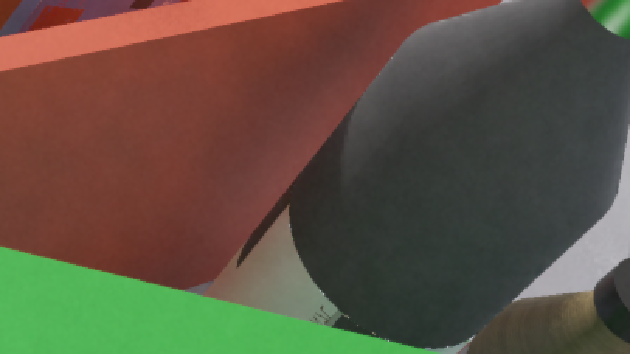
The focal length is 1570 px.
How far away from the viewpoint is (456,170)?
0.50m

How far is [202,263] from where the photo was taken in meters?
0.71

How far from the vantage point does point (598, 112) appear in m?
0.49

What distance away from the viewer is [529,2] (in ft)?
1.64

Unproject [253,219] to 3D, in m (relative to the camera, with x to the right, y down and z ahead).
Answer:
(-0.027, 0.019, 0.696)

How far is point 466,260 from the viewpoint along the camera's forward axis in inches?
20.44

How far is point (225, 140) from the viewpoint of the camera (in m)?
0.60

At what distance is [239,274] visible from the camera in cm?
60.0

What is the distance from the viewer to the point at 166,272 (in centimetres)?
69.3

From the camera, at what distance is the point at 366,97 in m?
0.54
